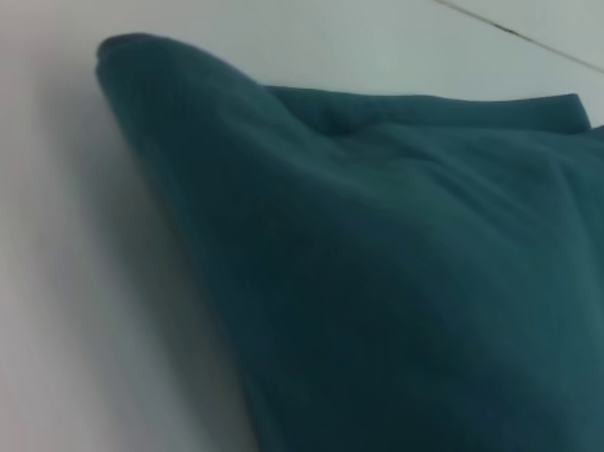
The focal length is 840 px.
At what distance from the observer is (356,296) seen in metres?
0.198

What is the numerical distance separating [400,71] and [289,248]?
0.465 ft

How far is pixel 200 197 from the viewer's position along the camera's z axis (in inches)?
8.18

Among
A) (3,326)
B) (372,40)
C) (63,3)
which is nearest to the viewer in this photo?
(3,326)

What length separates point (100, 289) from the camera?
0.203 metres

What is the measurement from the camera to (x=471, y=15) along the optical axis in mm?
376

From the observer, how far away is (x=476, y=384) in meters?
0.191

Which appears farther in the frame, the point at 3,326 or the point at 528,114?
the point at 528,114

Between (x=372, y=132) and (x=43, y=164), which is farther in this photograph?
(x=372, y=132)

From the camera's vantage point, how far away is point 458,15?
370 millimetres

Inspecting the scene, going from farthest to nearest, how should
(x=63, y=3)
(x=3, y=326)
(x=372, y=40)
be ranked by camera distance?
(x=372, y=40) > (x=63, y=3) > (x=3, y=326)

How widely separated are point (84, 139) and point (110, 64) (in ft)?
0.068

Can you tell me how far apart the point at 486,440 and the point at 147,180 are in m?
0.105

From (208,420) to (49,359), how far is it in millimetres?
41

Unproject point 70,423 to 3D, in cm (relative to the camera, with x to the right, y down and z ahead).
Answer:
(-5.0, 4.3, 18.5)

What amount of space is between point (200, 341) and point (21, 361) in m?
0.045

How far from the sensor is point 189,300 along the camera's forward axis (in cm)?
21.7

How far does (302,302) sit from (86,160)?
0.066 meters

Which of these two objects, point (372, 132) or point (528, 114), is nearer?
point (372, 132)

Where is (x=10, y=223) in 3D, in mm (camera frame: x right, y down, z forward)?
(-66, 0, 197)

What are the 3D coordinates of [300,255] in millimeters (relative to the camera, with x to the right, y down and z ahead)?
(0, 7, 202)

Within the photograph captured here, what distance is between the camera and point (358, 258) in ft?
0.652

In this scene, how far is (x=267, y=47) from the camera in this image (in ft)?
0.919
